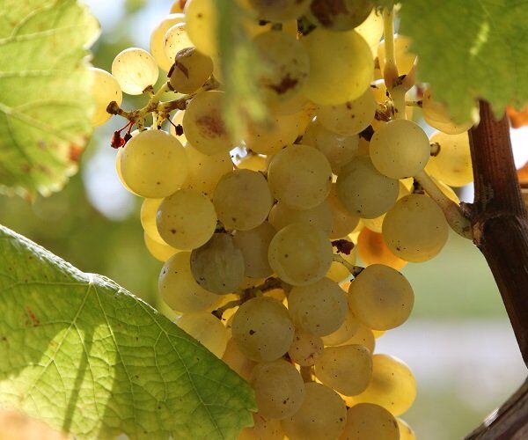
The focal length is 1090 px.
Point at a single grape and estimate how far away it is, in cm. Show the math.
Position in the image: (154, 164)
Edge pixels: (139, 133), (169, 194)
Apparent size = sqrt((169 - 139)^2 + (194 - 133)^2) = 68 px
True size ≈ 1.5 cm
Depth = focal length * true size / apparent size = 1090 * 1.5 / 68 = 24.0 cm
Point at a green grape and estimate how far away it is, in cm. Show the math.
Position in the image: (337, 66)
Edge pixels: (334, 104), (340, 32)
Apparent size = sqrt((340 - 334)^2 + (104 - 32)^2) = 72 px
True size ≈ 1.4 cm
Depth = focal length * true size / apparent size = 1090 * 1.4 / 72 = 21.2 cm
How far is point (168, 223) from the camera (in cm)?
24.9
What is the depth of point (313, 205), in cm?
24.9
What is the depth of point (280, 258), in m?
0.245
